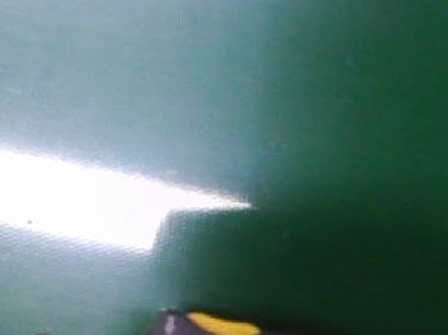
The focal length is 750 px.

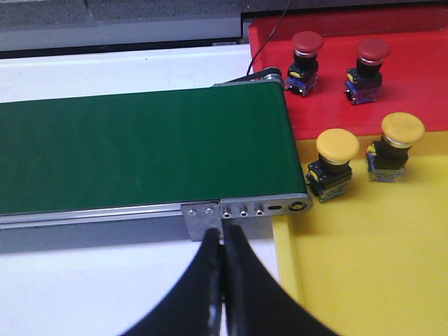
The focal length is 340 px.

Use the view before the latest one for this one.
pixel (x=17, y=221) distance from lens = 0.172 m.
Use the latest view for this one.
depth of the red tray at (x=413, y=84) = 0.468 m.
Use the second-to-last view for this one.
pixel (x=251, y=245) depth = 0.170 m.
